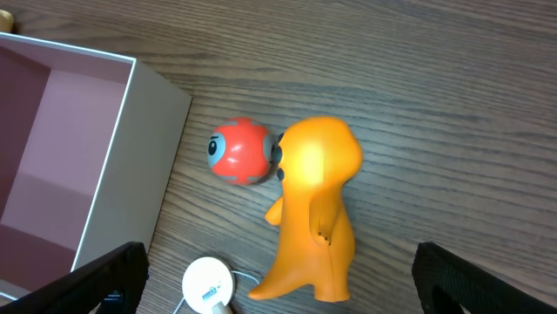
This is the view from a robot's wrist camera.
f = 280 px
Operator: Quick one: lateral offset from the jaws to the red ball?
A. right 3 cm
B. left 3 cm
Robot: B. left 3 cm
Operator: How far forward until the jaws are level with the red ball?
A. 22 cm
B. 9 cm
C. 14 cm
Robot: C. 14 cm
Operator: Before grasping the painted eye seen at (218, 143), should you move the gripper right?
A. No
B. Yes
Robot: A. No
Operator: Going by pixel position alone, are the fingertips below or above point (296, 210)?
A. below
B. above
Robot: A. below
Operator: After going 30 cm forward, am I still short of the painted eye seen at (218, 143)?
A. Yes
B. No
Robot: B. No
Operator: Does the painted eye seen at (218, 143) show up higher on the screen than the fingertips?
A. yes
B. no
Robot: A. yes
